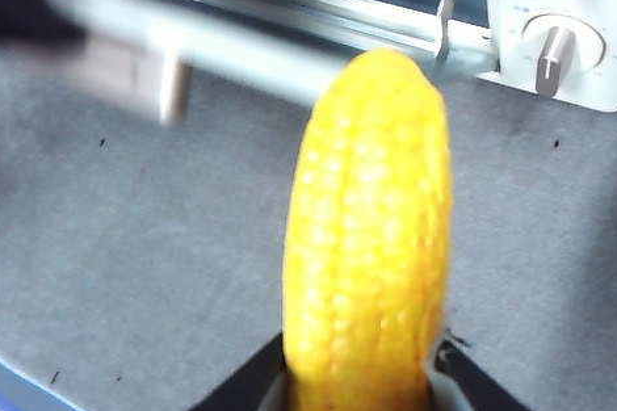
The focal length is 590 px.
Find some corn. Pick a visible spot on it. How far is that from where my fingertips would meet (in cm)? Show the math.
Where the fingertips would meet: at (360, 348), depth ≈ 13.4 cm
Corn: at (366, 256), depth ≈ 10.5 cm
Ahead = object depth - fingertip depth = 10.5 - 13.4 = -2.9 cm
Right of the fingertips ≈ 0.1 cm
Down from the fingertips ≈ -2.2 cm
Total distance = √(ahead² + right² + down²) = √((-2.9)² + 0.1² + (-2.2)²) = 3.6 cm
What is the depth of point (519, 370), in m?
0.307
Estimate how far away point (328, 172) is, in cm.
10.8
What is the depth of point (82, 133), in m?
0.423
